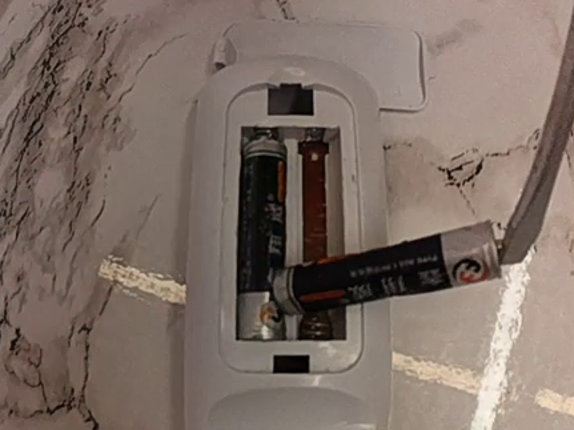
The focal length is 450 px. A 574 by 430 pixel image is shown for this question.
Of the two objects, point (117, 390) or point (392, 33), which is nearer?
point (117, 390)

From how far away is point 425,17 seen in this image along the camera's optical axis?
0.129 meters

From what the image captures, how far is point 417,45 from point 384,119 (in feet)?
0.093

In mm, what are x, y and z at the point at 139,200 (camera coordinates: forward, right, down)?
(117, -40, -4)

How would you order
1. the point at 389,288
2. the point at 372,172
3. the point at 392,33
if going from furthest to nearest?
the point at 392,33
the point at 372,172
the point at 389,288

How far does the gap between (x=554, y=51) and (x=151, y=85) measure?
0.422 ft

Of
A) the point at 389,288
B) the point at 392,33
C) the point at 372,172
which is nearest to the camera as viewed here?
the point at 389,288

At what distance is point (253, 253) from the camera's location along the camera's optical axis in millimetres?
88

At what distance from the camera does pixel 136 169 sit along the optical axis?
11.9 centimetres

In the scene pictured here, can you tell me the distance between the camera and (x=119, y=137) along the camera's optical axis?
12.3 cm

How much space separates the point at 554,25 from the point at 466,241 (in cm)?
11.1

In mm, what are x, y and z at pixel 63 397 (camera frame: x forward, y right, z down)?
(102, -59, 47)

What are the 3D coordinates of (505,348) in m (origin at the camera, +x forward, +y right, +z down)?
(0.099, 0.054, 0.032)

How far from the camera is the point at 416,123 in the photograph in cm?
11.8

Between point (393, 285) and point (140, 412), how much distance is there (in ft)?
0.232

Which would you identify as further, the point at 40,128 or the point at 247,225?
the point at 40,128

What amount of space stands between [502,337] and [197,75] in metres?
0.110

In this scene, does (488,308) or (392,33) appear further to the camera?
(392,33)

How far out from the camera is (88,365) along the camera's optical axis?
0.342ft

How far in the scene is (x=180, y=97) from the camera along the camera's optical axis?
0.411 ft

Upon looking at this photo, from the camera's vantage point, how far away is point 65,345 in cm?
10.6

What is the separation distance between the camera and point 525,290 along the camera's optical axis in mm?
102

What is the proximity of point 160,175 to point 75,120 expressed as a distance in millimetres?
37
